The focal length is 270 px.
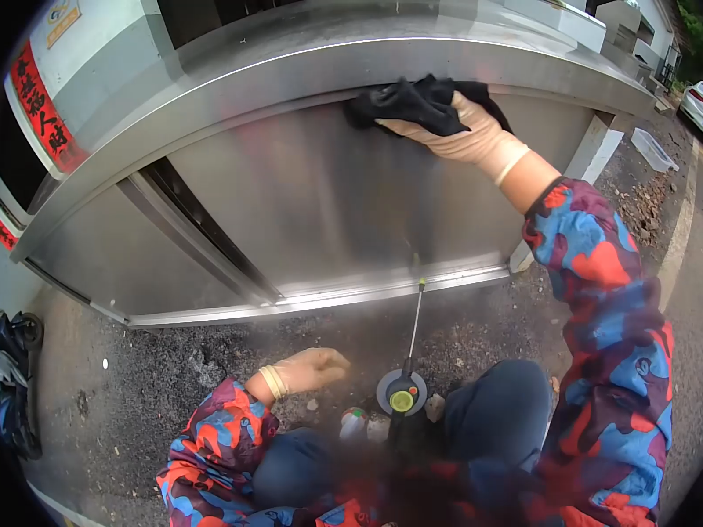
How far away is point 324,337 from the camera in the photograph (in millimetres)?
862

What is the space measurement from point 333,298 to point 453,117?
23.30 inches

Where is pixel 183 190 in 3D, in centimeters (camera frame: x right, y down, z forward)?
(-28.5, -12.0, 37.4)

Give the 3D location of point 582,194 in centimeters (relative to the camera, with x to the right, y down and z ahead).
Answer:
(22.4, -6.9, 18.4)

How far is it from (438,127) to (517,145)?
0.406 ft

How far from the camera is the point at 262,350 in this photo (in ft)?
2.845

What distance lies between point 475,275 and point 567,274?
467 millimetres

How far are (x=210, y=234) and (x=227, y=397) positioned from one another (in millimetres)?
296

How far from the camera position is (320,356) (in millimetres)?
403

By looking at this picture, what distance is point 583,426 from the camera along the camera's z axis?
0.380ft

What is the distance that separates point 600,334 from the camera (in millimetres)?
147

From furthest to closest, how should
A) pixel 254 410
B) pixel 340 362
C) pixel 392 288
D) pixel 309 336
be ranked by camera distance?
pixel 309 336
pixel 392 288
pixel 340 362
pixel 254 410

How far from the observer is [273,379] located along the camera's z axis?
342mm

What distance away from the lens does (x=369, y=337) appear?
83.6cm

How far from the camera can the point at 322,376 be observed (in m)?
0.383

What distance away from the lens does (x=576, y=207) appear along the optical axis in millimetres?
192

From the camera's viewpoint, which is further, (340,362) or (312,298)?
(312,298)

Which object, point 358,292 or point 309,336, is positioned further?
point 309,336

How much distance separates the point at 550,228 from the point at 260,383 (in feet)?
1.325

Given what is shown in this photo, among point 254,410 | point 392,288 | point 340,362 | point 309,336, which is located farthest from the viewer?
point 309,336

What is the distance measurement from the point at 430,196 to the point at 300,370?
0.620 meters

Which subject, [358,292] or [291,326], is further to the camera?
[291,326]

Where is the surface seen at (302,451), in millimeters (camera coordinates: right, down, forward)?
(-98, 343, 400)
